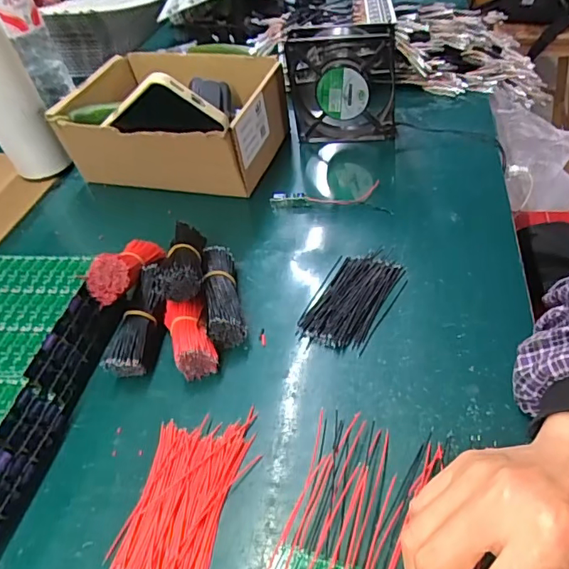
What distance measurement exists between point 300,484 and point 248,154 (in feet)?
1.189

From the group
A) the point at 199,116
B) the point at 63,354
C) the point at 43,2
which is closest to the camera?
the point at 63,354

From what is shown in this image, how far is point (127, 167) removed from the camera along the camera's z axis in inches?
22.66

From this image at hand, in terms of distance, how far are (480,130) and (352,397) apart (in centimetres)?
40.6

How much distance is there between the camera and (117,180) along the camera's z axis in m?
0.607

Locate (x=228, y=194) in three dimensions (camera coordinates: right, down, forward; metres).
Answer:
(-0.058, -0.098, 0.567)

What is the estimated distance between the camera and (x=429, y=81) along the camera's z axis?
2.192ft

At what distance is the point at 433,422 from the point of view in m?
0.325

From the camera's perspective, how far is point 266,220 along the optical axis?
0.537m

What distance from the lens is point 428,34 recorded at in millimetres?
670

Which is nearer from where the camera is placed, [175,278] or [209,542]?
[209,542]

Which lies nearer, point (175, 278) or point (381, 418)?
point (381, 418)

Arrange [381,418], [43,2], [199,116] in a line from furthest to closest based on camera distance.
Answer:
[43,2], [199,116], [381,418]

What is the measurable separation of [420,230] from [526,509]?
0.322 m

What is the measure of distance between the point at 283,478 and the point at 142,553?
0.093 m

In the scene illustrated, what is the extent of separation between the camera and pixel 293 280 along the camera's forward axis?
1.486 ft

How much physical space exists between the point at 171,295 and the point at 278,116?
12.04 inches

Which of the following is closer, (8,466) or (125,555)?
(125,555)

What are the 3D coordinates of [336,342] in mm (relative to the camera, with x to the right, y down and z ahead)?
(44, 48, 389)

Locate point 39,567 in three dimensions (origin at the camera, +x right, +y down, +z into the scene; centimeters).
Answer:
(-14.7, 17.4, 30.9)

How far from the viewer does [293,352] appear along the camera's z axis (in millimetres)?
395

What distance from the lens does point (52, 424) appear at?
373mm

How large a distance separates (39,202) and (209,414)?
39.5 centimetres
